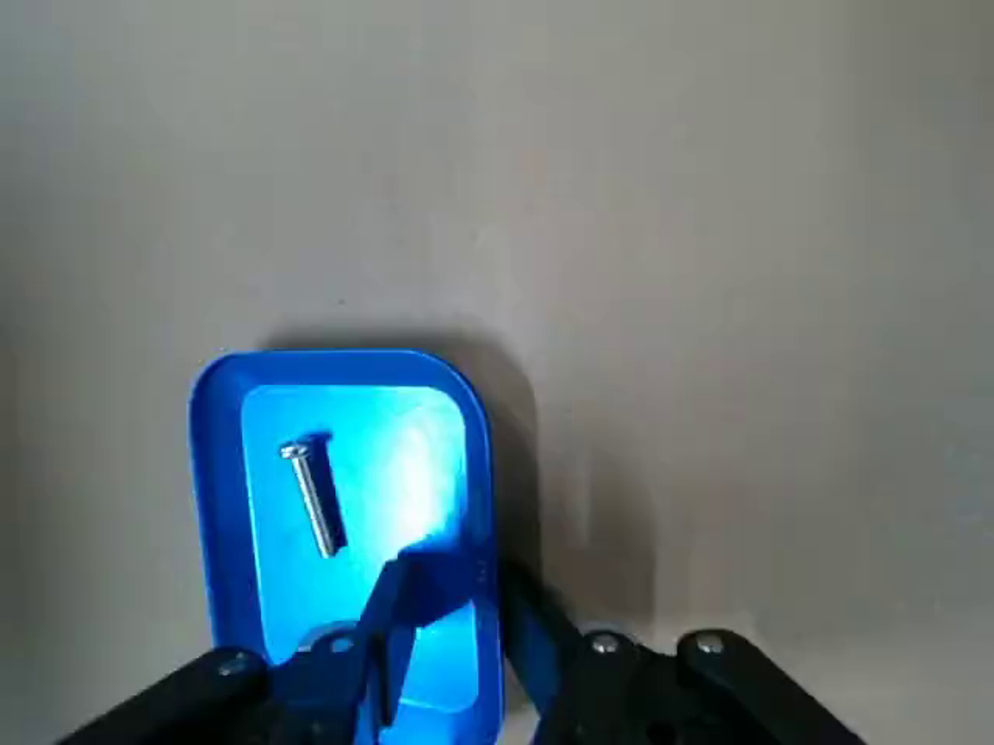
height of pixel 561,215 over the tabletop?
0 cm
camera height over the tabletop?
14 cm
